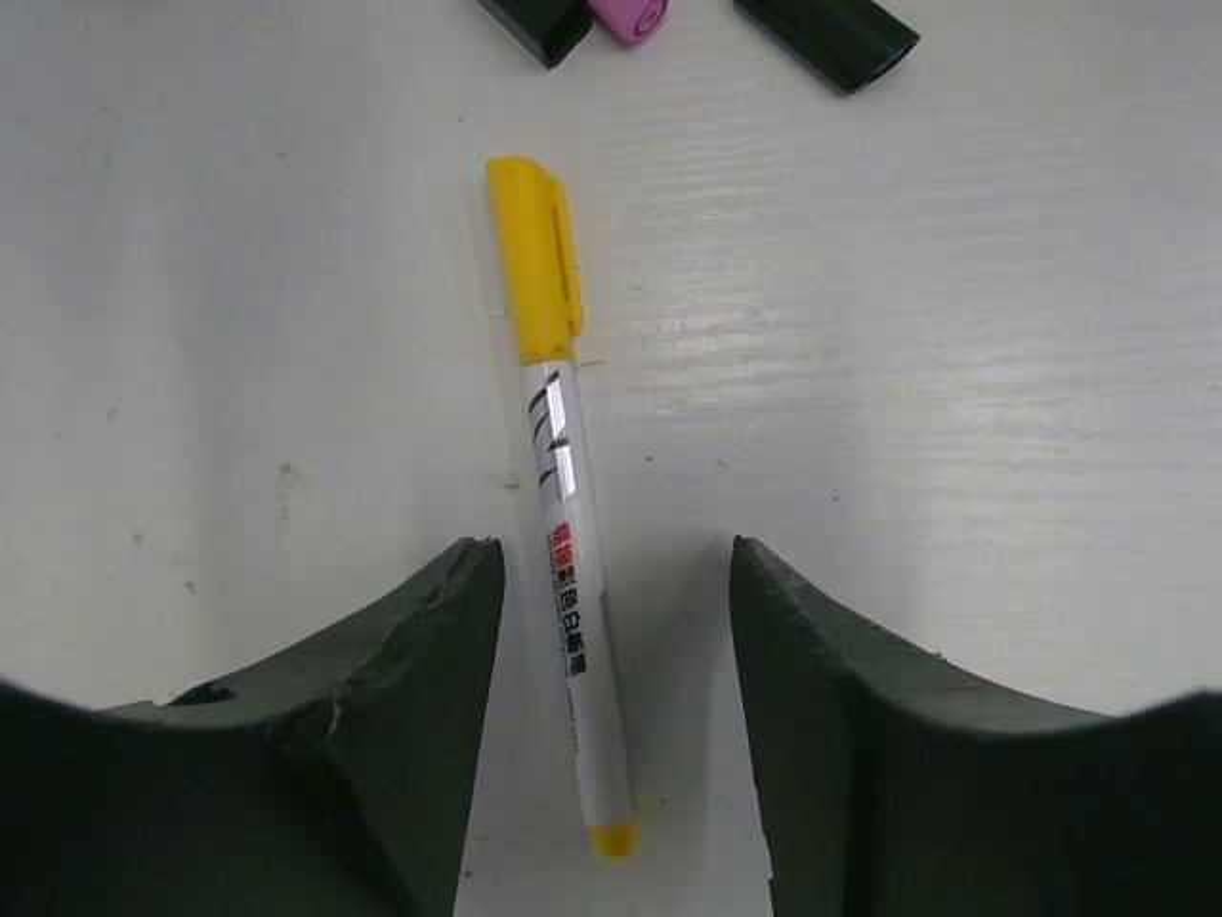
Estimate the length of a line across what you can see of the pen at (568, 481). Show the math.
Real size ~ 14.1 cm
Opposite edges: (522, 157), (621, 856)
Size in pixels = sqrt((621 - 522)**2 + (856 - 157)**2) = 706 px
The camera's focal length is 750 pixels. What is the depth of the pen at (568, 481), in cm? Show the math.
Distance = focal length * real size / size in pixels = 750 * 14.1 / 706 = 15.0 cm
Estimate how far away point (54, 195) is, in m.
0.169
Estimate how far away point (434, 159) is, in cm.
15.9
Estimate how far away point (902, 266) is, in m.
0.148
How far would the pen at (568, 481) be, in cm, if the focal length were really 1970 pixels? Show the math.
Distance = focal length * real size / size in pixels = 1970 * 14.1 / 706 = 39.3 cm
